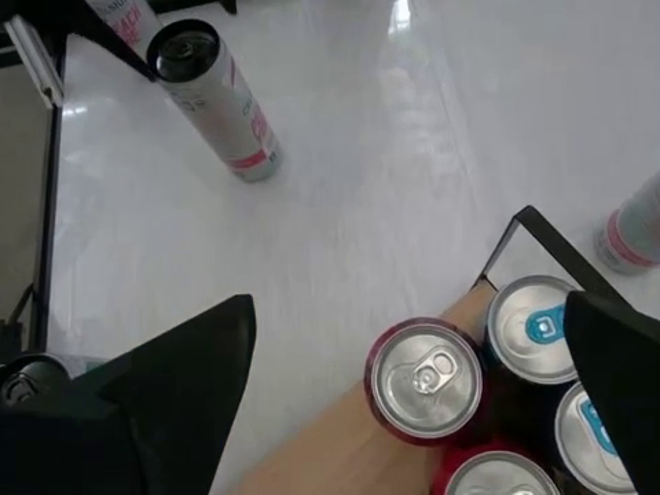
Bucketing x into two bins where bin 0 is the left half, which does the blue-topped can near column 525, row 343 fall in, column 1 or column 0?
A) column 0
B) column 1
B) column 1
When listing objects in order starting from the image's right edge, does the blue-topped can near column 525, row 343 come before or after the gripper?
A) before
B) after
A) before
